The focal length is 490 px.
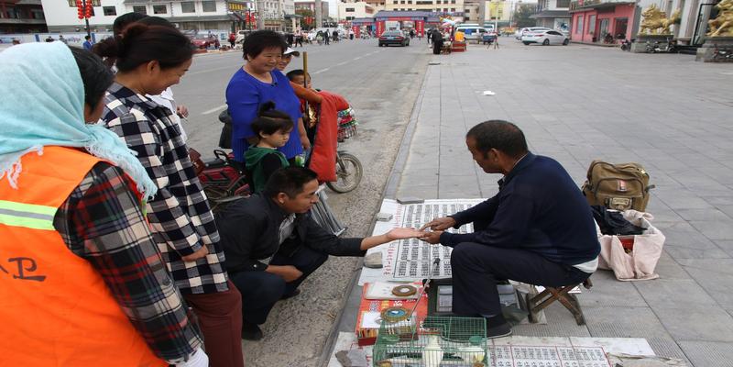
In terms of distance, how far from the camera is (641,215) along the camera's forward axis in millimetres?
3418

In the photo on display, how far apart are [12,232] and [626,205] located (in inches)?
145

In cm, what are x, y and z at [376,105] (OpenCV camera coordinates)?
(21, -170, 1077)

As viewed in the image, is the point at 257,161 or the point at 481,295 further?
the point at 257,161

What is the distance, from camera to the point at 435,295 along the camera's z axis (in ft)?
9.52

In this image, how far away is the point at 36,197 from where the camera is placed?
3.62 feet

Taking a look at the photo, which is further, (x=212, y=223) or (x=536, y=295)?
(x=536, y=295)

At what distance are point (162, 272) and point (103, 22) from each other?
7508cm

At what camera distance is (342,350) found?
8.54 feet

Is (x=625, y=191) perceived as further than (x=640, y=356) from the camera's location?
Yes

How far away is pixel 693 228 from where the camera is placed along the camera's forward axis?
396 centimetres

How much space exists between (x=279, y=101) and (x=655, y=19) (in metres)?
28.4

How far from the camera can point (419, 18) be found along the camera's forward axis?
67.1 metres

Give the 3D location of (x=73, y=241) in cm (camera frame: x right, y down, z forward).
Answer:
(-68, 14, 114)

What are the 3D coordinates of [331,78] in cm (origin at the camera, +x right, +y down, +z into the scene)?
(-111, -331, 1548)

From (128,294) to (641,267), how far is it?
3.13m

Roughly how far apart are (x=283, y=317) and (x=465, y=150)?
4332 millimetres

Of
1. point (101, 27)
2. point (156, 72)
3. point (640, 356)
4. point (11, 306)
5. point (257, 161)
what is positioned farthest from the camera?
point (101, 27)

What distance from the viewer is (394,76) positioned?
16.6 metres

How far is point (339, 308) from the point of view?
309 cm

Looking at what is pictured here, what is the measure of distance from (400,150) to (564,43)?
37.0 metres

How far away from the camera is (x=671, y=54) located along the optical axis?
81.6 ft

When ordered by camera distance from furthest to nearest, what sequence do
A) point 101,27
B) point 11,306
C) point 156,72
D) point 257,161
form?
point 101,27 > point 257,161 > point 156,72 > point 11,306
